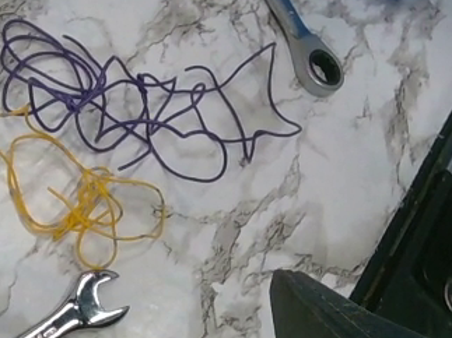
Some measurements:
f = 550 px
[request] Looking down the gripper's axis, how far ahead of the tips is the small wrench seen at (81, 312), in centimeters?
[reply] 5.1 cm.
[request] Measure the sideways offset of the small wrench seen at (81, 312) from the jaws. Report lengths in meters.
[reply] Left: 0.024 m.
